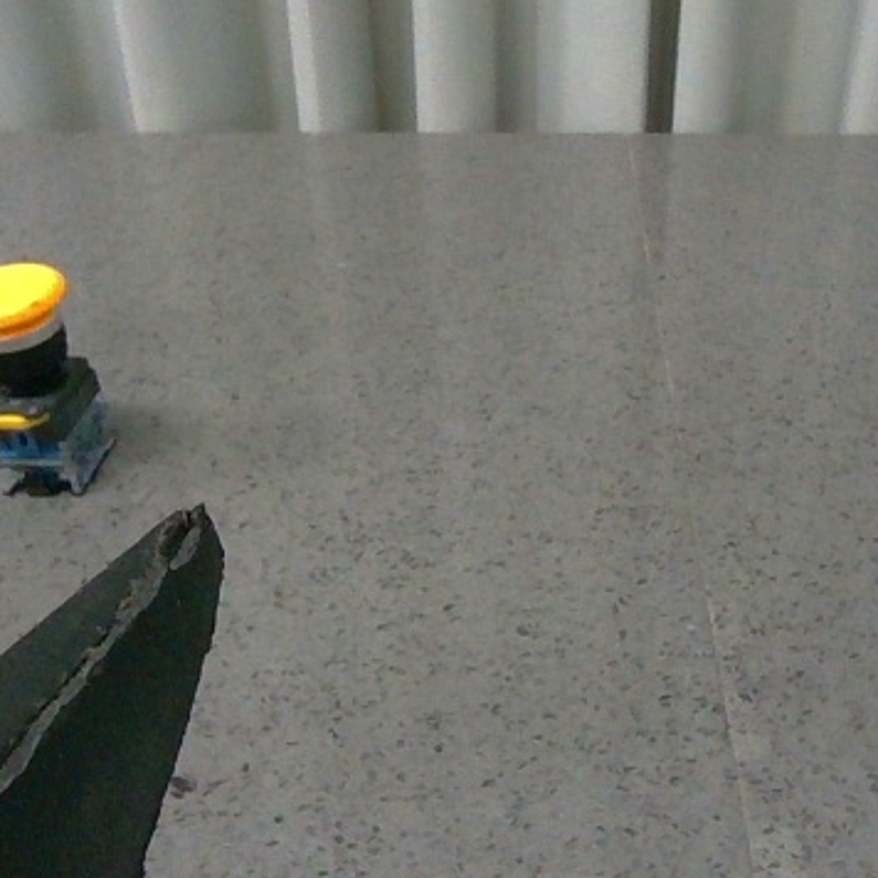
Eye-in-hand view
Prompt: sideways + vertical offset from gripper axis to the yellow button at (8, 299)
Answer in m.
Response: left: 0.170 metres; down: 0.085 metres

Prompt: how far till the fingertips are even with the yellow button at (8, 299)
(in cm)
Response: 20.0 centimetres

